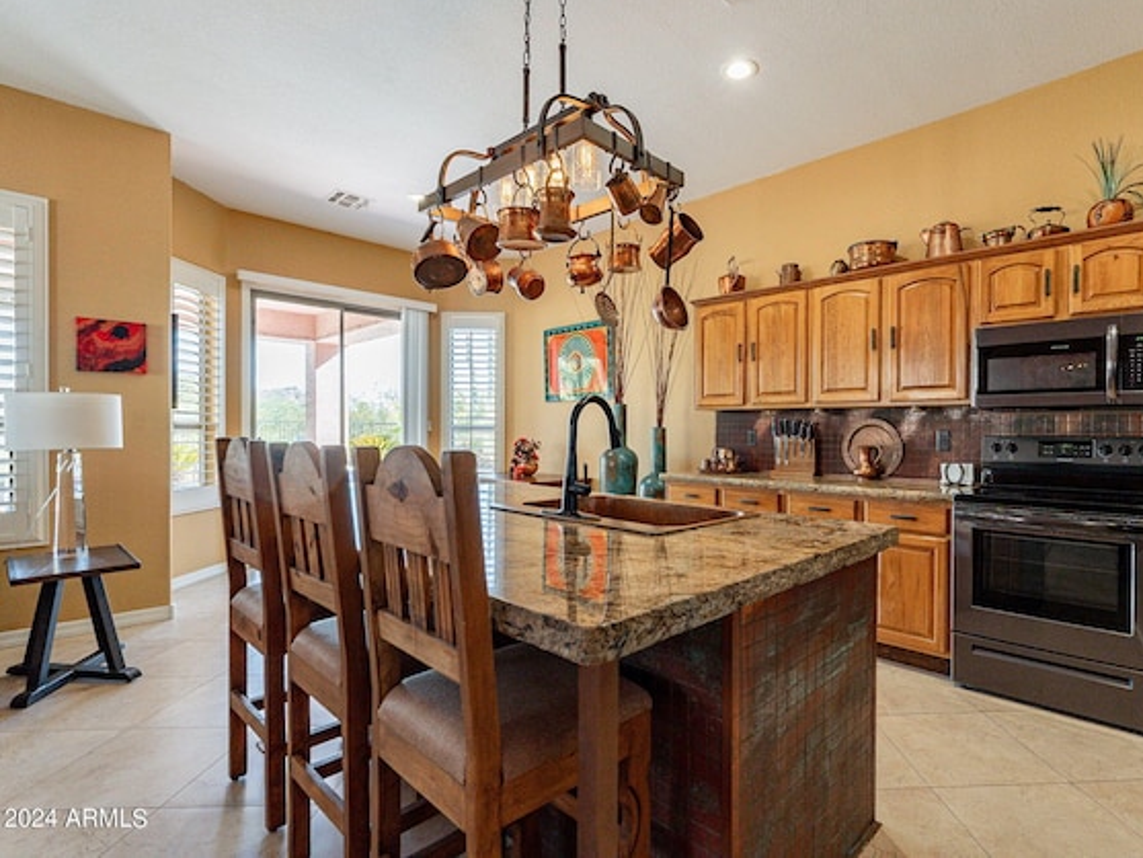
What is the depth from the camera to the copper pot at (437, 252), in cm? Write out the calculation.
Edge pixels: (434, 221), (434, 291)
Actual span across the line of sight ~ 25.3 cm
Span in pixels = 291 - 221 = 70 px
Focal length ~ 610 px
Distance from the camera = focal length * actual span / span in pixels = 610 * 25.3 / 70 = 220.5 cm
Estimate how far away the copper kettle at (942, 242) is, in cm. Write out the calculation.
Edge pixels: (922, 239), (962, 239)
Actual span across the line of sight ~ 21.0 cm
Span in pixels = 962 - 922 = 40 px
Distance from the camera = focal length * actual span / span in pixels = 610 * 21.0 / 40 = 320.2 cm
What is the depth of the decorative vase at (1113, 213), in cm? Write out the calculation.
Edge pixels: (1086, 216), (1135, 208)
Actual span across the line of sight ~ 22.1 cm
Span in pixels = sqrt((1135 - 1086)**2 + (216 - 208)**2) = 50 px
Distance from the camera = focal length * actual span / span in pixels = 610 * 22.1 / 50 = 269.6 cm
